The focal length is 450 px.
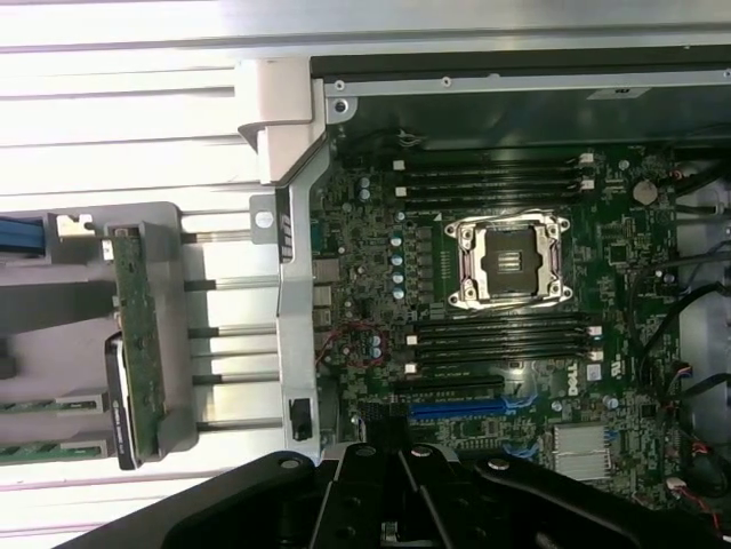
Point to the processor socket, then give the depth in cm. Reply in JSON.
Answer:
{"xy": [509, 260], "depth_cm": 36.0}

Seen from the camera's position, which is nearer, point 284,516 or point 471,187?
point 284,516

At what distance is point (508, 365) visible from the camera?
1.199ft

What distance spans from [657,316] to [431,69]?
11.52 inches

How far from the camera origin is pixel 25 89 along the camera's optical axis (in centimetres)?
36.6

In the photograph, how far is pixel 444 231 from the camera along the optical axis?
36.0 cm

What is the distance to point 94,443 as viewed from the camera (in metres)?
0.35

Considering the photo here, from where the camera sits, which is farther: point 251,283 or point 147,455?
point 251,283

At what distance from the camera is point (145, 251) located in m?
0.33

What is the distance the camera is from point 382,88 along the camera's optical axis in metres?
0.21

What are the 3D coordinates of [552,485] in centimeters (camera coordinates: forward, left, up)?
(9.2, -3.9, -4.2)

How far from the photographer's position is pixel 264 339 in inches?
14.85

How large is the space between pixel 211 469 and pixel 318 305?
176 mm

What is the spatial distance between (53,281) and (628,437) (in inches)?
19.37

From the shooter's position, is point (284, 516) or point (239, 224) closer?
point (284, 516)

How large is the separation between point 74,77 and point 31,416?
282mm

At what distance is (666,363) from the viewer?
368mm

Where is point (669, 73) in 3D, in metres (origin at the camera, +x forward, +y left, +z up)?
(0.215, -0.148, 0.100)
